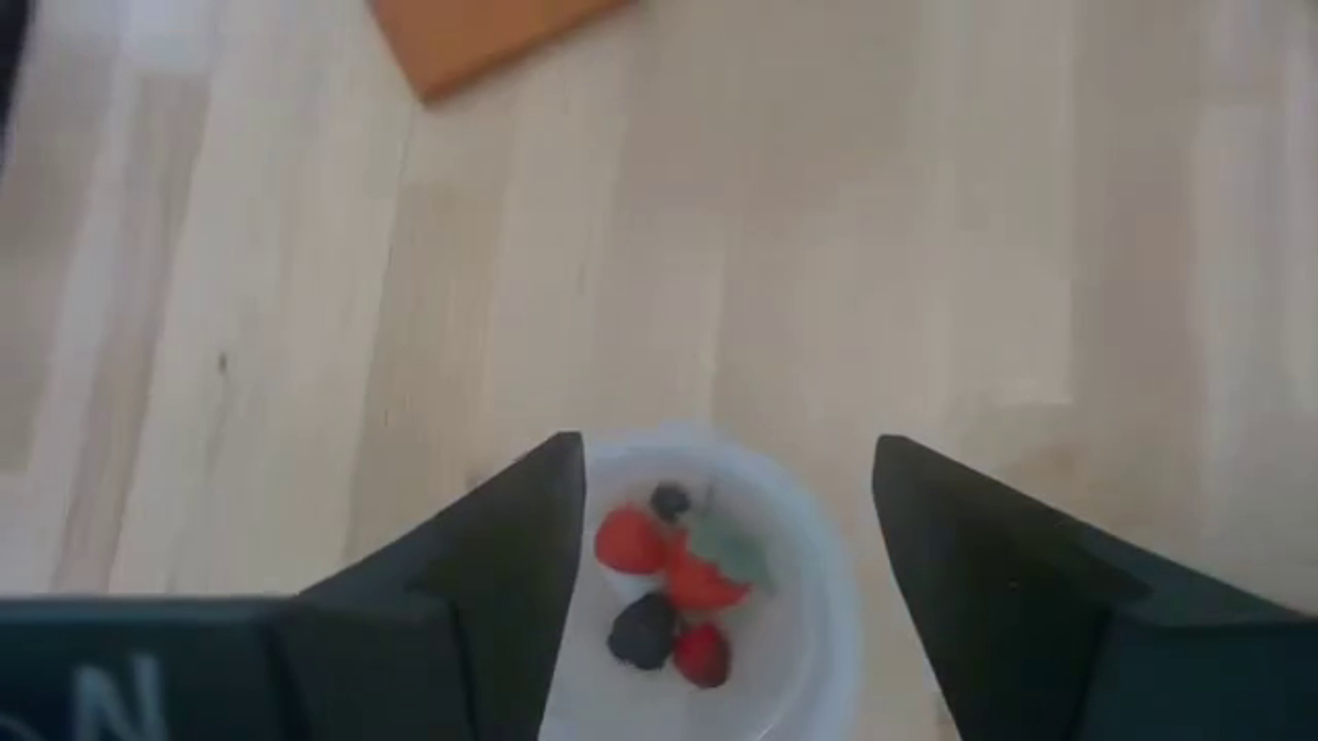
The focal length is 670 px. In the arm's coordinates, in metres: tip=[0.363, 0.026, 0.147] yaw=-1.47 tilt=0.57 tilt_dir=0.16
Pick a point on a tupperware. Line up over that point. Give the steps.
Tupperware: pixel (711, 597)
Going straight down, the gripper lands at: (703, 500)
Error right in the picture ~ 0.002 m
Error up in the picture ~ -0.032 m
Picture right, in the arm's axes = (cos(yaw), sin(yaw)) = (cos(-1.47), sin(-1.47)) = (0.101, -0.995)
Picture up, in the arm's axes = (-sin(yaw), cos(yaw)) = (0.995, 0.101)
Move = error right * picture right + error up * picture up = 0.002 * (0.101, -0.995) + (-0.032) * (0.995, 0.101) = (-0.032, -0.005) m
Goal = tip + move = (0.363, 0.026) + (-0.032, -0.005) = (0.331, 0.021) m
Length of the move = sqrt((-0.032)**2 + (-0.005)**2) = 0.032 m
Lined up to begin with (within 0.02 m)? 0.032 >= 0.02, so no
